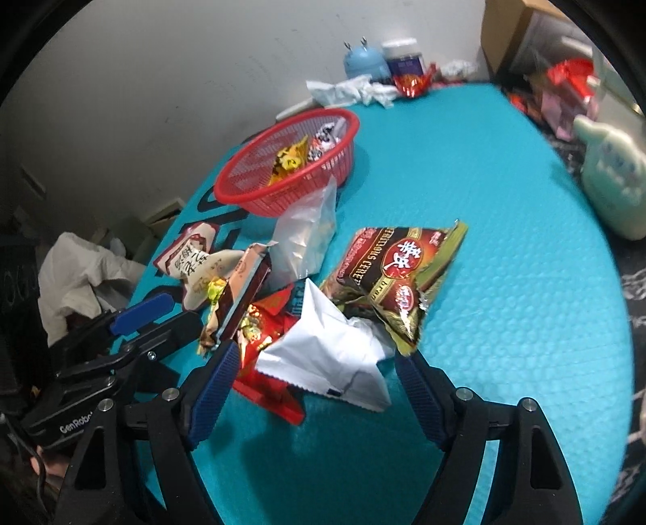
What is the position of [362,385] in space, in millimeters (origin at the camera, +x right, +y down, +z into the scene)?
(23, 57, 119)

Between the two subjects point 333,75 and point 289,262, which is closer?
point 289,262

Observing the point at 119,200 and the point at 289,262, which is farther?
the point at 119,200

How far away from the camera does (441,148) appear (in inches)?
8.49

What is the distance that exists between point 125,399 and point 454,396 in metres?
0.13

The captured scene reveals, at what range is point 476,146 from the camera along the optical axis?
19.4 cm

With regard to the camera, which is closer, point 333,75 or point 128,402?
point 128,402

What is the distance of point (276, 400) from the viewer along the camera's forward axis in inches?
5.46

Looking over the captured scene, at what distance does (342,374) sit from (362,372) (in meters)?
0.01

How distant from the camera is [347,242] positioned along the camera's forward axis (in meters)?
0.21

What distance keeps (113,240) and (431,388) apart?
1.35m

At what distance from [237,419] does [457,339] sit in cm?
16.3

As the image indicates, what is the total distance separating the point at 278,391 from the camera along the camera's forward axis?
0.456 ft

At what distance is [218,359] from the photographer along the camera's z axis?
0.304 feet

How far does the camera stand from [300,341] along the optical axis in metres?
0.12

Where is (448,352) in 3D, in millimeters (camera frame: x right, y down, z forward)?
(75, 44, 125)

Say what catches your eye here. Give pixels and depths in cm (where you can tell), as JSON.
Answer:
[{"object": "crumpled white packet", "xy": [323, 351], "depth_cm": 11.5}, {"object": "dark cereal packet", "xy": [400, 275], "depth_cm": 10.9}, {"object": "pale green bottle", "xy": [614, 178]}]

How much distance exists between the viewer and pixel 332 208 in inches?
7.82
